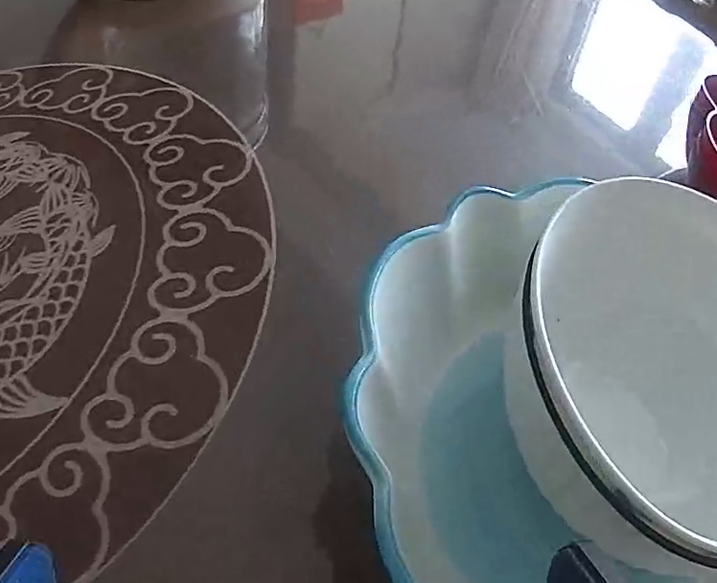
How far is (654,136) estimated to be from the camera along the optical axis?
1.086 feet

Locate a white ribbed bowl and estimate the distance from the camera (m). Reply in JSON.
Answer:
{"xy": [693, 379], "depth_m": 0.159}

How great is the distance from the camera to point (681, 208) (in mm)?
162

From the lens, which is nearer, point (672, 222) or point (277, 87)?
point (672, 222)

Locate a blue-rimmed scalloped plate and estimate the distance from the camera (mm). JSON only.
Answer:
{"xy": [425, 331], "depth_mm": 176}

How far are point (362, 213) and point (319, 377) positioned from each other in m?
0.082

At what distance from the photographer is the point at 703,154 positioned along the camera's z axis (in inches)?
9.41

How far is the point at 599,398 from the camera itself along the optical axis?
0.157 meters

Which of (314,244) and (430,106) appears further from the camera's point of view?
(430,106)

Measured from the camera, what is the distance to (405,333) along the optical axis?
16.8cm

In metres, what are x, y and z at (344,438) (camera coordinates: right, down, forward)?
(-0.004, 0.048, 0.188)

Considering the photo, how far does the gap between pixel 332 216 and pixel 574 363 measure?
4.94 inches

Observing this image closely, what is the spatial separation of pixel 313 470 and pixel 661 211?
136 mm

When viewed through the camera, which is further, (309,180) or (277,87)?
(277,87)

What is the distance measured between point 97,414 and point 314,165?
0.147 meters

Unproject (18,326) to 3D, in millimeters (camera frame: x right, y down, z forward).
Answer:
(-128, 10, 198)

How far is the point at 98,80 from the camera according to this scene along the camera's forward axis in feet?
0.977

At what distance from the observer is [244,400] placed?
0.629 feet

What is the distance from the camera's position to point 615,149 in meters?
0.313
